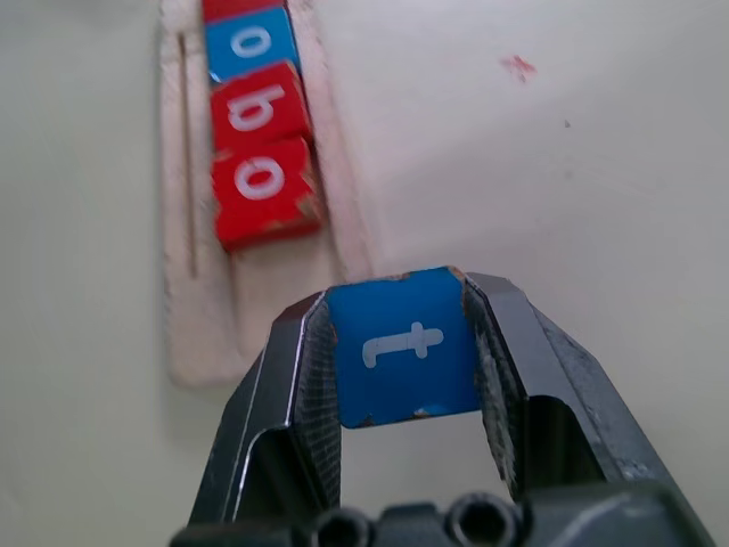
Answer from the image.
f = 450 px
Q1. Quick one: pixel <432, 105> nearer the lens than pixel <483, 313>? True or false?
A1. false

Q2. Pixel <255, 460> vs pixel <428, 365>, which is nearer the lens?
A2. pixel <255, 460>

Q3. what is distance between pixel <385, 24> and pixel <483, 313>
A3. 13.6 cm

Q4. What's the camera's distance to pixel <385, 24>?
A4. 17.0 cm

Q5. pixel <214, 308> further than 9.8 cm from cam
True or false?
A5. true

